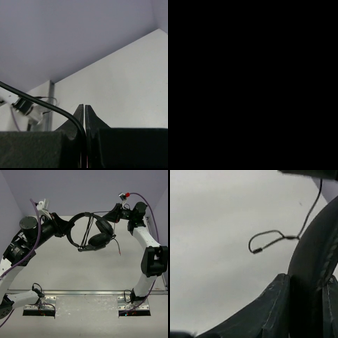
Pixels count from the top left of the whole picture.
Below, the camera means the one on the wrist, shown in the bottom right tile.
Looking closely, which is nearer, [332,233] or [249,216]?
[332,233]

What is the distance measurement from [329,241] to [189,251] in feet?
1.850

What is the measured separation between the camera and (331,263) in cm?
11.9

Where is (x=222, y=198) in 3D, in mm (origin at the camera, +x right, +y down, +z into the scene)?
(-75, -136, 760)

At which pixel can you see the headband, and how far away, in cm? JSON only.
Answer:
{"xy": [334, 232], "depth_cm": 12.1}

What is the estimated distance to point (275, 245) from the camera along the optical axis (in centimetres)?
75.1

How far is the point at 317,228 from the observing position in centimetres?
13.1

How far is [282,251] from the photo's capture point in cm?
75.3

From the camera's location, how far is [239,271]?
68.2 centimetres

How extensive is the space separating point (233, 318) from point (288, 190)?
0.812 meters

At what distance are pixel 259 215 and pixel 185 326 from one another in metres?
0.334

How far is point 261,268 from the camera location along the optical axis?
2.310 feet

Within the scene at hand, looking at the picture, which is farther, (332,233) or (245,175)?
(245,175)

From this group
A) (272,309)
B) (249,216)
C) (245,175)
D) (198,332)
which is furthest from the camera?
(245,175)

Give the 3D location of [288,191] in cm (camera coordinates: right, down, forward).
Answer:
(10.2, -18.5, 87.1)

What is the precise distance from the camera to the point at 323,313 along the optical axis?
9.5 centimetres

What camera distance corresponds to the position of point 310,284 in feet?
0.389

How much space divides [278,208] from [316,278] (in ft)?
2.351
